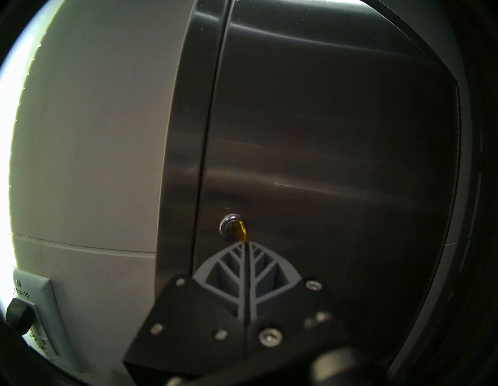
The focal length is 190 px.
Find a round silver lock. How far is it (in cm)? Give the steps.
Position in the image: (229, 226)
Edges: (227, 241), (233, 213)
Size in pixels = sqrt((233 - 227)^2 + (241 - 213)^2) = 29 px
Real size: about 2.1 cm
Distance from the camera = focal length * real size / size in pixels = 190 * 2.1 / 29 = 13.8 cm
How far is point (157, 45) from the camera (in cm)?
11.0
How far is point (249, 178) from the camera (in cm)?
13.8
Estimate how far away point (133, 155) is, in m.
0.12
